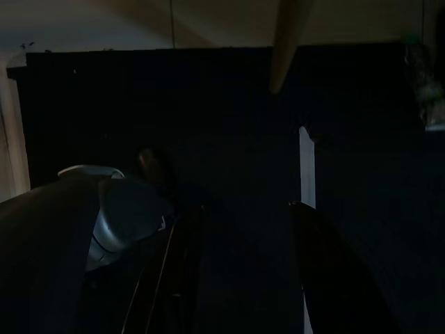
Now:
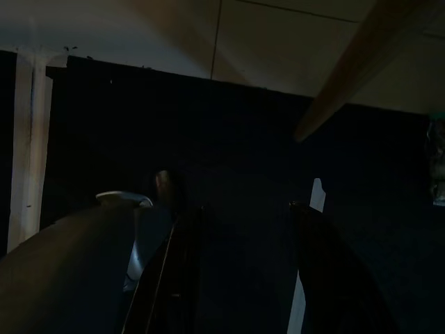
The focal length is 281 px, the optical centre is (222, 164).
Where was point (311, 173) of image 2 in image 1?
[293, 122]
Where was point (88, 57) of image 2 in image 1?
[46, 51]
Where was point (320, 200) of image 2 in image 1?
[309, 151]
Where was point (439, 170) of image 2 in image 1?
[423, 92]
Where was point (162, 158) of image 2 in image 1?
[141, 138]
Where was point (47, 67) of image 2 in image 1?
[8, 69]
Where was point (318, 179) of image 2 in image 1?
[303, 128]
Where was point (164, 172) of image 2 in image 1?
[147, 150]
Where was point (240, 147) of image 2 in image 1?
[217, 111]
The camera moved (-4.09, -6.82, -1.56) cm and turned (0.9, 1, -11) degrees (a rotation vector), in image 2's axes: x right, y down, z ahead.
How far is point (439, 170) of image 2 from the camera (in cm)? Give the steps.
Same point in image 1: (423, 92)
Lens distortion: small
With the camera's turn undone = (423, 92) rotated by (-0.9, -1, 11) degrees = (425, 136)
Parallax in y = 136 - 170 = -34 px
Pixels from centre = 136 - 164 = -28 px
Depth = (focal length * move down - pixels from centre * move ahead) / parallax = (281 * (-6.82) - (-28) * (-1.56)) / (-34) = (-1916.42 - 43.68) / (-34) = -1960.1 / (-34) = 57.6 cm
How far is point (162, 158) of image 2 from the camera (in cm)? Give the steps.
Same point in image 1: (141, 138)
Lens distortion: small
With the camera's turn undone = (141, 138) rotated by (-0.9, -1, 11) degrees = (142, 127)
Parallax in y = 127 - 158 = -31 px
Pixels from centre = 127 - 164 = -37 px
Depth = (focal length * move down - pixels from centre * move ahead) / parallax = (281 * (-6.82) - (-37) * (-1.56)) / (-31) = (-1916.42 - 57.72) / (-31) = -1974.14 / (-31) = 63.7 cm
